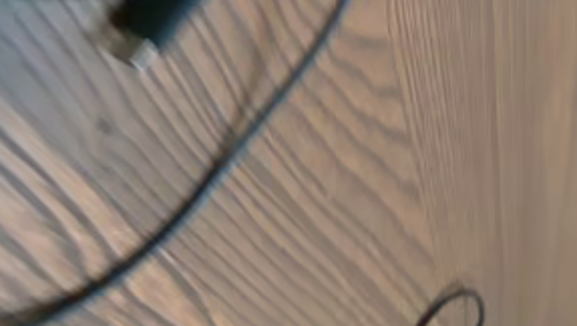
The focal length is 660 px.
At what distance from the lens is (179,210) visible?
7.56 inches

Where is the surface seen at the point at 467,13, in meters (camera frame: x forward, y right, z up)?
(0.306, 0.086, 0.072)

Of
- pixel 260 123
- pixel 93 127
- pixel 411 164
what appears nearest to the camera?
pixel 93 127

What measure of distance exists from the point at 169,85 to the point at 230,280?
0.084m

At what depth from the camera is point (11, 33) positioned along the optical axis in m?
0.131

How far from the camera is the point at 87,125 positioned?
154 mm

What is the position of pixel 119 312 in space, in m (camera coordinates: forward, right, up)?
(0.188, -0.047, -0.042)

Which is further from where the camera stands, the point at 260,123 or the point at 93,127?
the point at 260,123

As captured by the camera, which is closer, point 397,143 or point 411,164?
point 397,143

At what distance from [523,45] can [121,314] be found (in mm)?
303

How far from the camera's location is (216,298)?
0.734ft

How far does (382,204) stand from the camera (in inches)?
12.13

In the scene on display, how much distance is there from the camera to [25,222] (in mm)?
151

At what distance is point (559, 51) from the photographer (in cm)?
47.0

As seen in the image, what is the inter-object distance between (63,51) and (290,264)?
14.0 cm

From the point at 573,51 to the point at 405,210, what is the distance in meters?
0.265

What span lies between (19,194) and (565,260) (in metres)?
0.803

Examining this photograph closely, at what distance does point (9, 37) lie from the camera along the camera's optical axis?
131 millimetres

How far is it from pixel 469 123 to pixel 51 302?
26.3 cm

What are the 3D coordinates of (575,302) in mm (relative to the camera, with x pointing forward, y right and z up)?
(895, 405, -197)

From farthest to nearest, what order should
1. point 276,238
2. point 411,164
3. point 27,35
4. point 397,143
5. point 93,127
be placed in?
point 411,164, point 397,143, point 276,238, point 93,127, point 27,35

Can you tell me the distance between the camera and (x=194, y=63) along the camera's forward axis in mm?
174

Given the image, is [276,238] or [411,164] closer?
[276,238]
